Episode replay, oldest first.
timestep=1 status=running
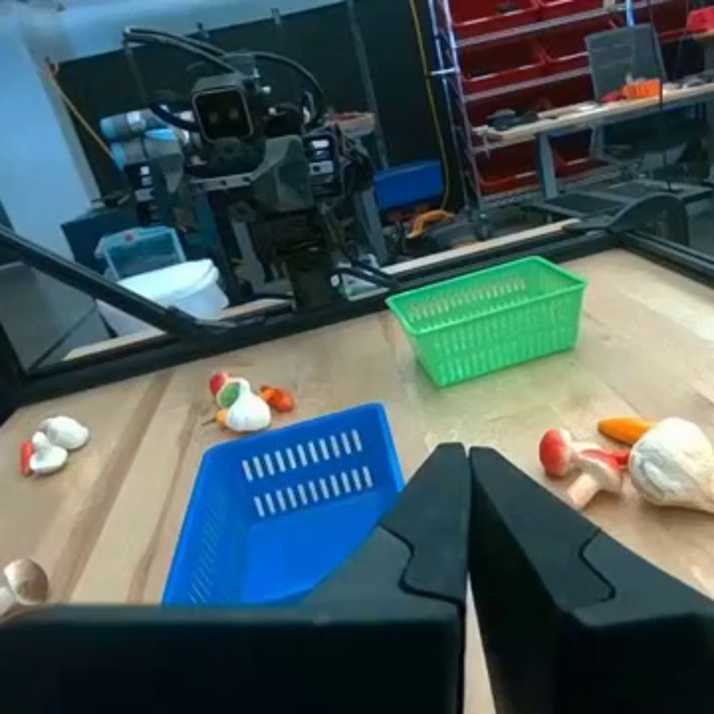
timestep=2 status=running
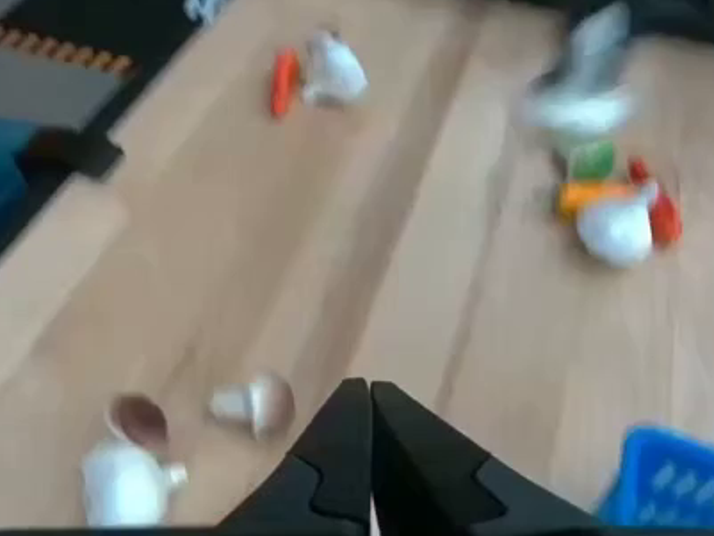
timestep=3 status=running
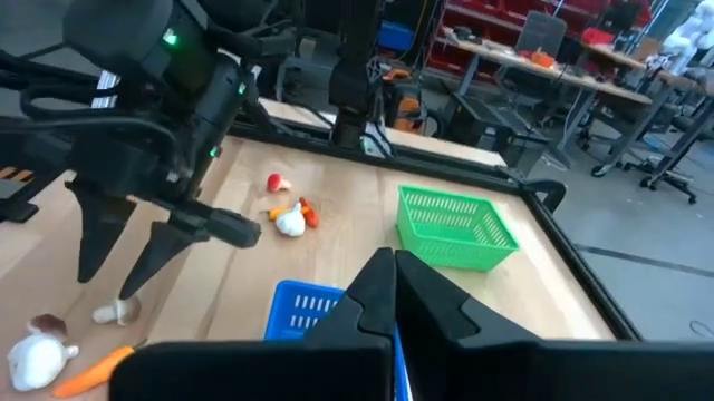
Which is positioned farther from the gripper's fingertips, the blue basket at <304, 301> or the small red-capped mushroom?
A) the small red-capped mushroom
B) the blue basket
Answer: A
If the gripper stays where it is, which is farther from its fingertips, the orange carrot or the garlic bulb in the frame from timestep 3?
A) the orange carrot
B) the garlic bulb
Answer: B
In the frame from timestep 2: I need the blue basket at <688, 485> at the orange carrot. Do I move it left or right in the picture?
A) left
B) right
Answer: A
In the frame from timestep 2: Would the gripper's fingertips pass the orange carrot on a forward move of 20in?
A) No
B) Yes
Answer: B
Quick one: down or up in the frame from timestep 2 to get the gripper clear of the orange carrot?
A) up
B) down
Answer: B
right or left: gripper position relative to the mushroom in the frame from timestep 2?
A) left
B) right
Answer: B
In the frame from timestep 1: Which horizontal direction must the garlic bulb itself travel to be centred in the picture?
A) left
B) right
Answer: A
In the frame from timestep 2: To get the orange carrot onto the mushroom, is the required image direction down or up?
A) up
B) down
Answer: B
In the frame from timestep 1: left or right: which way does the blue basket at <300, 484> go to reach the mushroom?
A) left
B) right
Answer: A
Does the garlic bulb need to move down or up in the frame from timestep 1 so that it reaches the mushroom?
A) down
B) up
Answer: A
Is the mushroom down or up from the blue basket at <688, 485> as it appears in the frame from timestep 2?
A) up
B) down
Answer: A
